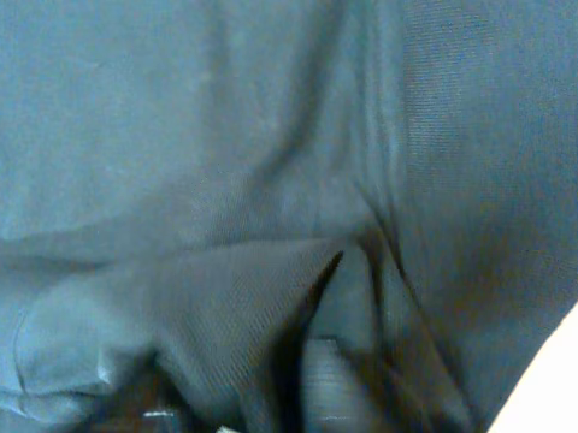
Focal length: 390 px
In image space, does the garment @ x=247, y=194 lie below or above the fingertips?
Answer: above
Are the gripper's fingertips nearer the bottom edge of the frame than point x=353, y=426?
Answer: no
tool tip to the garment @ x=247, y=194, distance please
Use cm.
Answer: 6.5
